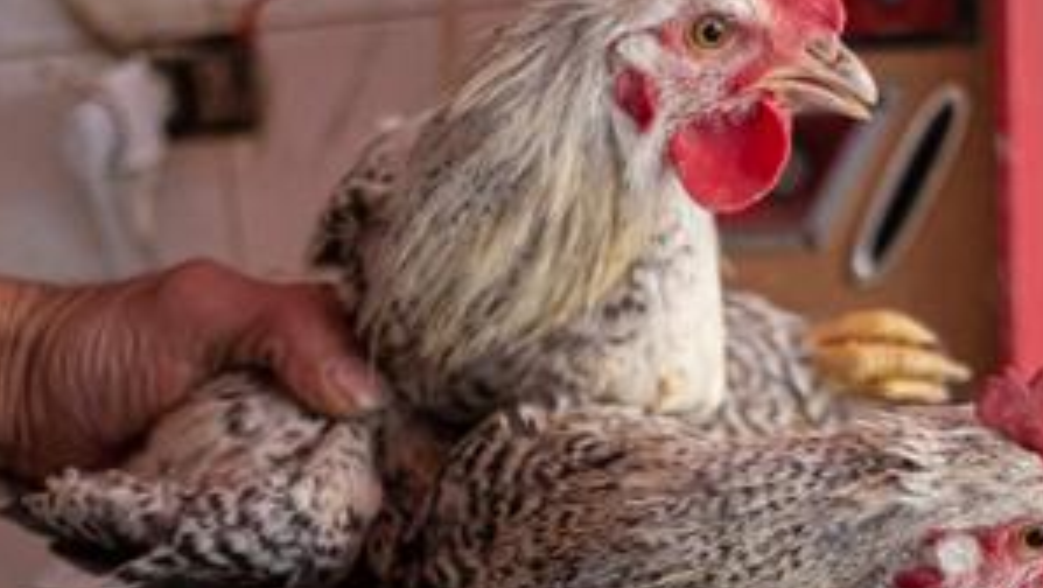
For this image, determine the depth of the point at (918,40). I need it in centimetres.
82.6 cm from the camera.
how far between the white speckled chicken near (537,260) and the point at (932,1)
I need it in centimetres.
About 29.8 cm apart.
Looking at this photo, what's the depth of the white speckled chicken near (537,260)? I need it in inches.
23.5 in from the camera.
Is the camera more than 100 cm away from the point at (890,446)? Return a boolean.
False
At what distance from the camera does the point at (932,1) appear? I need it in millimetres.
Depth: 823 mm.
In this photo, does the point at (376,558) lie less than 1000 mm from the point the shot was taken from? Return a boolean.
True
